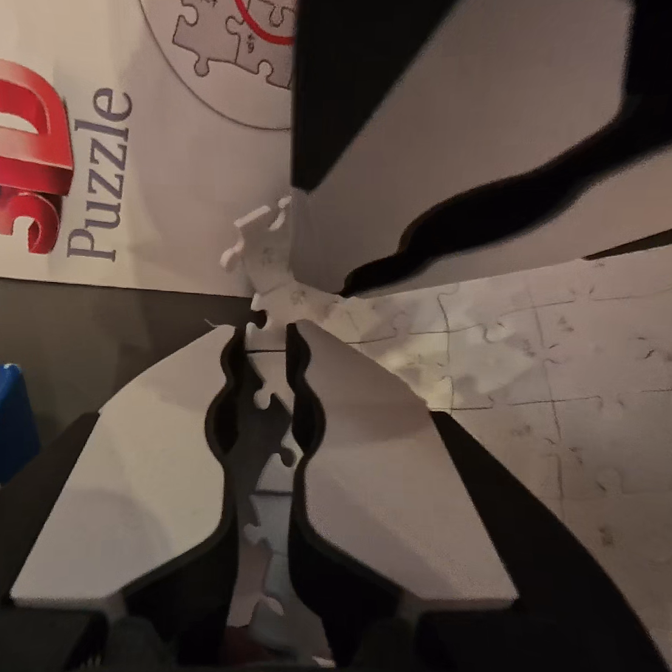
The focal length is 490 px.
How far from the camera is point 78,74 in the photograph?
0.315ft

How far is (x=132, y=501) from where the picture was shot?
0.229 ft

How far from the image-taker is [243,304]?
0.137m

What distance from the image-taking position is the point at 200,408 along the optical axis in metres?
0.090

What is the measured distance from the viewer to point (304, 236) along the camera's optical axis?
0.312 ft

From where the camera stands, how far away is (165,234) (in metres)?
0.118

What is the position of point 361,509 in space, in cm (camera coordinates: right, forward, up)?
(0.3, 7.4, -2.7)

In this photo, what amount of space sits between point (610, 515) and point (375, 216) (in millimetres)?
112

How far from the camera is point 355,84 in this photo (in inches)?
2.15

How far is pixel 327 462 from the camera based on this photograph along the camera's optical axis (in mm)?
82

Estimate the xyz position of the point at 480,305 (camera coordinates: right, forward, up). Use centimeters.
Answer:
(4.1, 15.8, 0.8)

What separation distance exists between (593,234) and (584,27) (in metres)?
0.047

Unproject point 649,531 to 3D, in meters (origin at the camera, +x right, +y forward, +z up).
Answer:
(0.078, 0.135, -0.051)

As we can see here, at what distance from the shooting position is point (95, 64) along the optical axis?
97 mm
